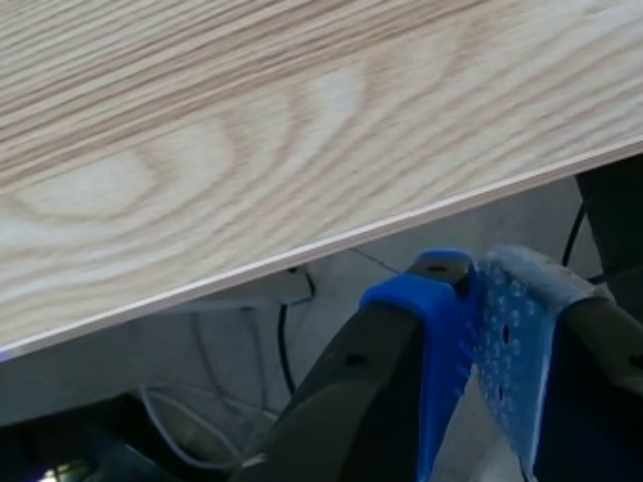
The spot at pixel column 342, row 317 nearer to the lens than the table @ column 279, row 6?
No.
